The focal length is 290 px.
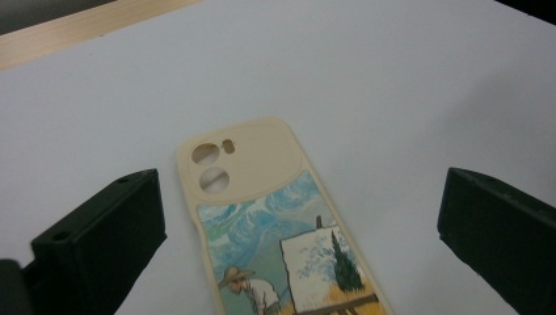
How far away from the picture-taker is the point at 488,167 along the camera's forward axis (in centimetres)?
21.2

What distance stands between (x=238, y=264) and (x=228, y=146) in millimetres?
84

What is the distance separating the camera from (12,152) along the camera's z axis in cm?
19.1

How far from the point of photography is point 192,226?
0.561 ft

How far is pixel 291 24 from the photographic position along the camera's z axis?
303mm

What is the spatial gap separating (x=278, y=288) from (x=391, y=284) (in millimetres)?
64

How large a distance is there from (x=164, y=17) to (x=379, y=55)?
0.737 feet

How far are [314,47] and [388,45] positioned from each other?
0.08 metres

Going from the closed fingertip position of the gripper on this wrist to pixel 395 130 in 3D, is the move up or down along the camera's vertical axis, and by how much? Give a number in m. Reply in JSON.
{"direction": "up", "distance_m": 0.029}

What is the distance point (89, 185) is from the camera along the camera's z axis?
181mm

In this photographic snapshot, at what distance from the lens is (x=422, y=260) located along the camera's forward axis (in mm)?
169

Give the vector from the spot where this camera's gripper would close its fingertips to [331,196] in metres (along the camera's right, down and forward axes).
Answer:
(0.026, 0.018, 0.076)

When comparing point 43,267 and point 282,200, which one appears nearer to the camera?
point 43,267

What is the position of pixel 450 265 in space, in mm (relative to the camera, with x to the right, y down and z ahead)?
(103, 64, 168)

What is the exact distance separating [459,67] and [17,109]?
385 mm

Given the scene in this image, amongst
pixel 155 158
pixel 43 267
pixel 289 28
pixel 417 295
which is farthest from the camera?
pixel 289 28

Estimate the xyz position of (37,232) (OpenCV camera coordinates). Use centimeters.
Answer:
(-13.8, 4.3, 16.2)

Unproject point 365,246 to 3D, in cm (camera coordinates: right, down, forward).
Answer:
(5.3, 5.3, 17.2)

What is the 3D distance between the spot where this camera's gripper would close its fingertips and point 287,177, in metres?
0.08

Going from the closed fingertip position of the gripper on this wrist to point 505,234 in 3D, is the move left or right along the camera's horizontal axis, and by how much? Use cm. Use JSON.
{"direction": "right", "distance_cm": 4.2}

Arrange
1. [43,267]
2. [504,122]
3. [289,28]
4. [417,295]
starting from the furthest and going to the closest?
[289,28] > [504,122] > [417,295] > [43,267]

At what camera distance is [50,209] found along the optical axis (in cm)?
17.0

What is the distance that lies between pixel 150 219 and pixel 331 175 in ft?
0.46

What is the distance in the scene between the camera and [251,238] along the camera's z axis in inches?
6.60

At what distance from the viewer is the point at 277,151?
0.679ft

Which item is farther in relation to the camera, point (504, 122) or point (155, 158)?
point (504, 122)
